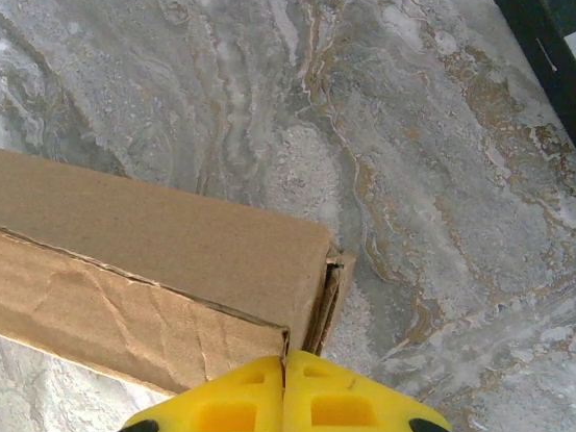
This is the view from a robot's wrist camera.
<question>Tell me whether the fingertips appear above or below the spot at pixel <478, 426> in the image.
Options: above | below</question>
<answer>above</answer>
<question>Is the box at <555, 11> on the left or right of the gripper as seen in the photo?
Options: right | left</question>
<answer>right</answer>
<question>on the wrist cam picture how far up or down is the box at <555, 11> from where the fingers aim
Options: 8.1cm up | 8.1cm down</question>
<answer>8.1cm up</answer>
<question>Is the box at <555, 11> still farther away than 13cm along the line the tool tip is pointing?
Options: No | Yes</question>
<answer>Yes</answer>
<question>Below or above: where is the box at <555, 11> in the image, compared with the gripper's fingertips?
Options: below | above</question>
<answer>above</answer>
